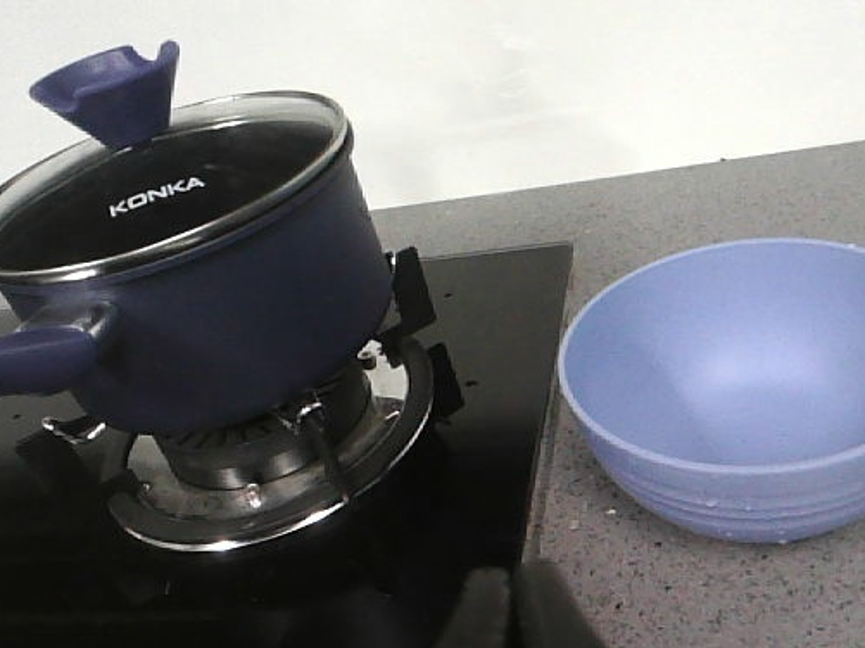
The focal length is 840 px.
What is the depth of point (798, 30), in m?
0.554
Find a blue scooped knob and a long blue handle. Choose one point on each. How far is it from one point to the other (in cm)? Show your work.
Blue scooped knob: at (111, 94), depth ≈ 33.6 cm
Long blue handle: at (31, 362), depth ≈ 28.7 cm
Gap across the image ≈ 10.7 cm
Depth gap = 33.6 − 28.7 = 4.9 cm
Total distance = √(gap across the image² + depth gap²) = √(10.7² + 4.9²) = 11.8 cm
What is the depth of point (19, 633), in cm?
37.8
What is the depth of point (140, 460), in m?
0.447
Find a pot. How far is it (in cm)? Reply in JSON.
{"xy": [192, 268], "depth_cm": 31.9}
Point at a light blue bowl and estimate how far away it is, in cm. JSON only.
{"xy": [760, 387], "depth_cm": 39.5}
